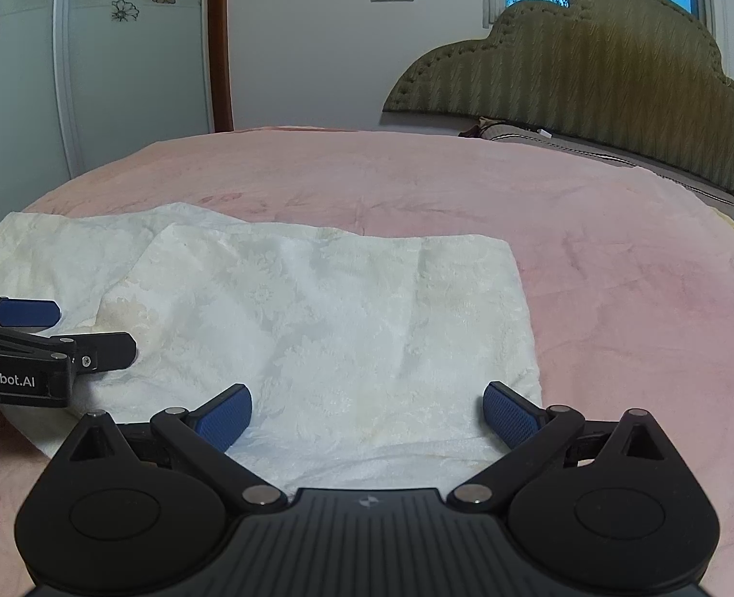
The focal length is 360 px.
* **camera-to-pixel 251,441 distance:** 5 inches.
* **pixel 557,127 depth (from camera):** 45 inches.
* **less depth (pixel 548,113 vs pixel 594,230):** Pixel 594,230.
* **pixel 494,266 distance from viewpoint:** 8 inches.
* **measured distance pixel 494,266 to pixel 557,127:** 52 inches.
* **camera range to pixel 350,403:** 6 inches.
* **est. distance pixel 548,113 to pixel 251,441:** 58 inches.
